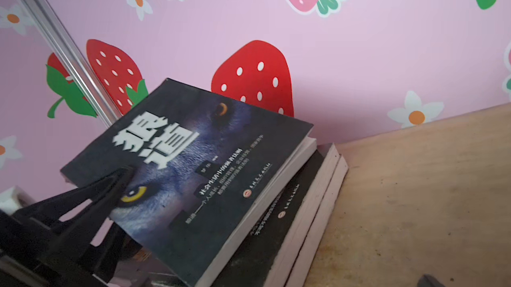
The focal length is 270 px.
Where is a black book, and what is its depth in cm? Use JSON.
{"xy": [216, 153], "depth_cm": 21.6}
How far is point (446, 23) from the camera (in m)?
0.282
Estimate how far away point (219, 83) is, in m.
0.476
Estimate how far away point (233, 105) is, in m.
0.250
